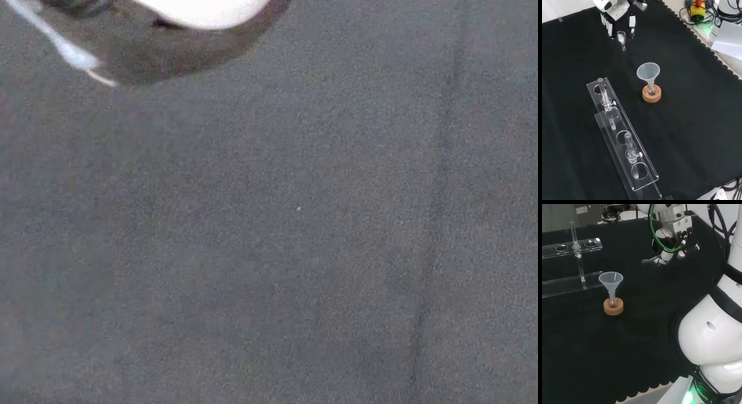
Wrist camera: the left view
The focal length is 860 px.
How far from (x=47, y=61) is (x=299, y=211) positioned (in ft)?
0.361

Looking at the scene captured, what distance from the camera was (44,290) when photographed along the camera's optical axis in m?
0.280

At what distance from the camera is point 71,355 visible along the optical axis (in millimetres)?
270

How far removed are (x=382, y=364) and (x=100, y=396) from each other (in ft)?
0.290

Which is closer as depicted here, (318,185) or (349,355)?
(349,355)

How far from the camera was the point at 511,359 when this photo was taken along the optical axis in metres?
0.279

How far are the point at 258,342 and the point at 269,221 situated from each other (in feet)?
0.146

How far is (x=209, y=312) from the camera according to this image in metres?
0.280

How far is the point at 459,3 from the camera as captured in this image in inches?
14.10

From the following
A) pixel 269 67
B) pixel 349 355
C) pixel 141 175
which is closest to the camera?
pixel 349 355

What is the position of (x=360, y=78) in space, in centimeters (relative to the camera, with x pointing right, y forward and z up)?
(3.5, 33.4, 4.7)

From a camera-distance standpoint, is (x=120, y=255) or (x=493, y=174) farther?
(x=493, y=174)

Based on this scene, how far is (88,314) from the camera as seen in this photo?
27.7cm

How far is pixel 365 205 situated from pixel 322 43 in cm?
7.4

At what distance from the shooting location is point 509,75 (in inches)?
13.39

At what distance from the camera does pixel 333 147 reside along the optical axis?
317 millimetres

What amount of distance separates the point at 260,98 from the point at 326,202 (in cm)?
5.0

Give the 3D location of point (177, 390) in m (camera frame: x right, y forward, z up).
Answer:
(-0.028, 0.267, -0.058)

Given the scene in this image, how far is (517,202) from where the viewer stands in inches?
12.22

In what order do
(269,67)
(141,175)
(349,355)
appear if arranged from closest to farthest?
1. (349,355)
2. (141,175)
3. (269,67)

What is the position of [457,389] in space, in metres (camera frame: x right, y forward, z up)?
(0.060, 0.273, -0.059)

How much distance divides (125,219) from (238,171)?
4.4 centimetres
